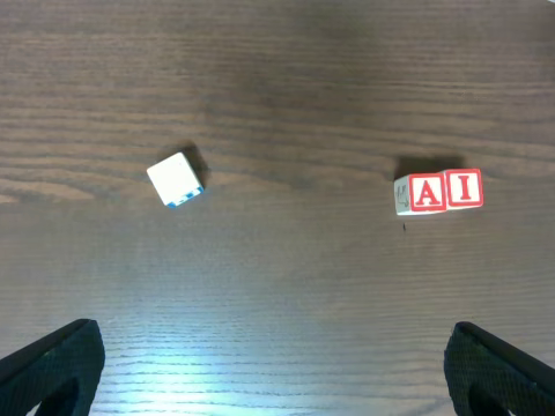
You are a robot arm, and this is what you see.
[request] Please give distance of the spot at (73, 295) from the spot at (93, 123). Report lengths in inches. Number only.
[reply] 5.5
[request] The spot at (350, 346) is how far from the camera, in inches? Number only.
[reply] 12.1
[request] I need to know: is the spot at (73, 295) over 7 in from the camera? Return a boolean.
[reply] true
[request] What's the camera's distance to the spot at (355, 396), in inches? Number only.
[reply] 12.0
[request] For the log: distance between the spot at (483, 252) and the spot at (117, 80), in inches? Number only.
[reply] 13.6
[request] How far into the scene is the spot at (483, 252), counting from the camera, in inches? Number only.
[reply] 12.8
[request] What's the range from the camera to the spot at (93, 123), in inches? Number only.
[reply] 12.1
